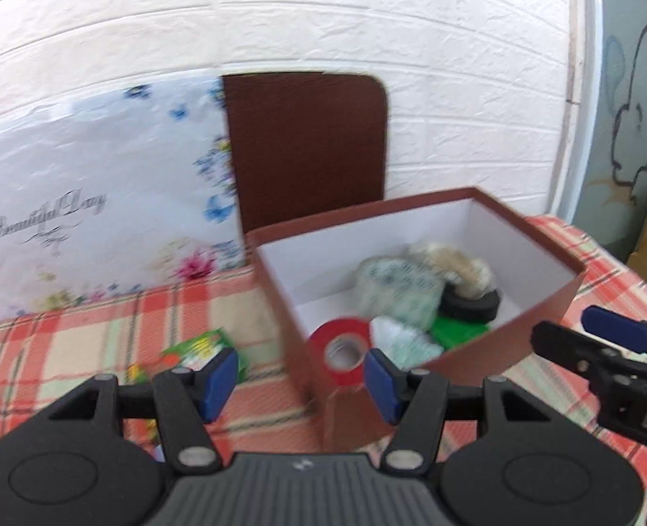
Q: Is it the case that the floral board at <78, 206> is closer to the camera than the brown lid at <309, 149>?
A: yes
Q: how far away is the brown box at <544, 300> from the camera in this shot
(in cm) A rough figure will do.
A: 24
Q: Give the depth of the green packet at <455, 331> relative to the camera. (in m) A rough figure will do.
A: 0.33
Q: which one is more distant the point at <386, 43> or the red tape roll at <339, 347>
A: point at <386, 43>
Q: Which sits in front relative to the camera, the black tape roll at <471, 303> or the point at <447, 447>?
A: point at <447, 447>
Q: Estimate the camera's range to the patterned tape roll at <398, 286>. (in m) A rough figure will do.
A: 0.32
